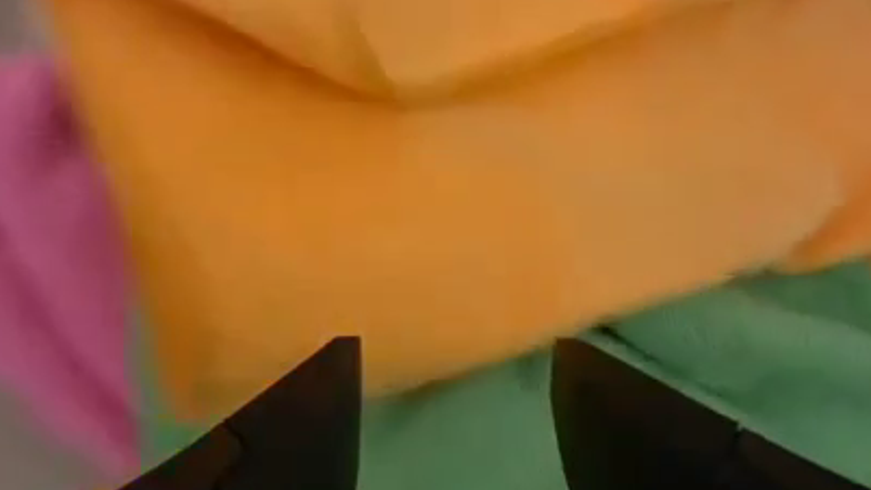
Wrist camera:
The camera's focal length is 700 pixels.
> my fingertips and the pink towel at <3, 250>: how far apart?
Estimated at 98 millimeters.
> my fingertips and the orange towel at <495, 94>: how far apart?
Estimated at 100 millimeters.
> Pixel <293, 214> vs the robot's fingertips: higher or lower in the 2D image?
In the 2D image, pixel <293, 214> appears higher than the robot's fingertips.
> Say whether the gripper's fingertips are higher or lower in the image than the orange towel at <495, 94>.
The gripper's fingertips are lower in the image.
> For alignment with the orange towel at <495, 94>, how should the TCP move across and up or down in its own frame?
Move the gripper 13 millimeters to the right and 32 millimeters up.
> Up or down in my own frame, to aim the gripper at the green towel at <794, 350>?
To aim directly at the green towel at <794, 350>, the end effector must shift, in its own frame, down.
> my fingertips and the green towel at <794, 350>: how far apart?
Estimated at 150 millimeters.
